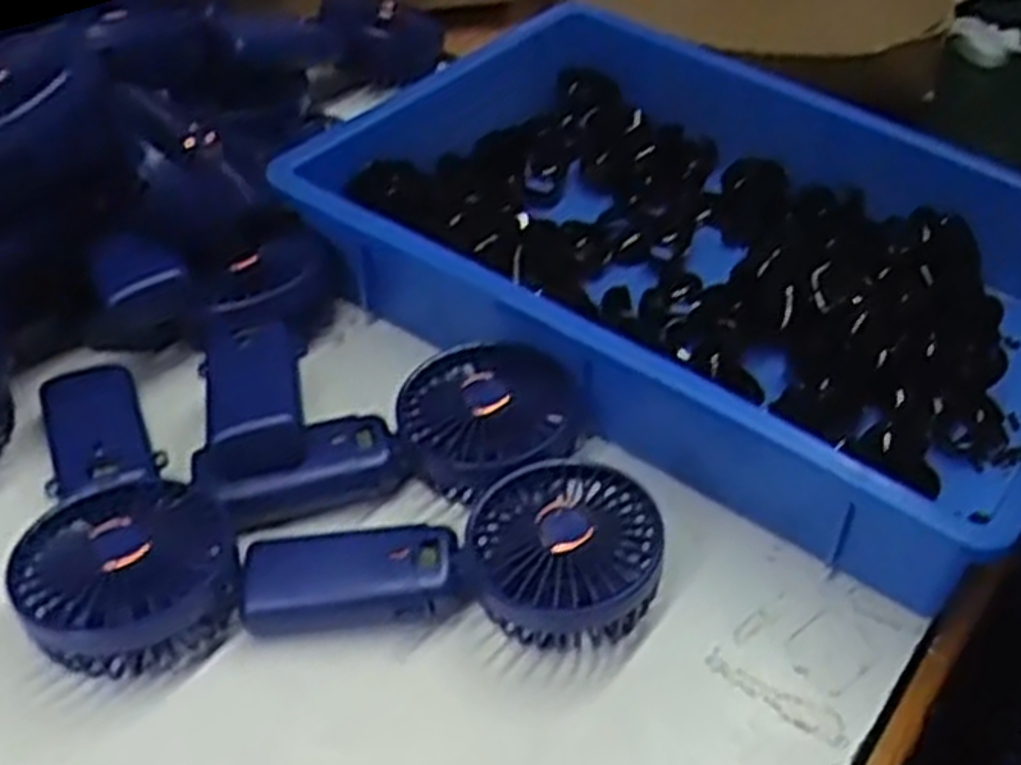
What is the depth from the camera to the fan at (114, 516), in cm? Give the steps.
Opposite edges: (118, 365), (118, 679)
Real size across the view ≈ 14.1 cm
Size in pixels = 679 - 365 = 314 px
Focal length ≈ 1110 px
Distance = focal length × real size / size in pixels = 1110 × 14.1 / 314 = 49.8 cm
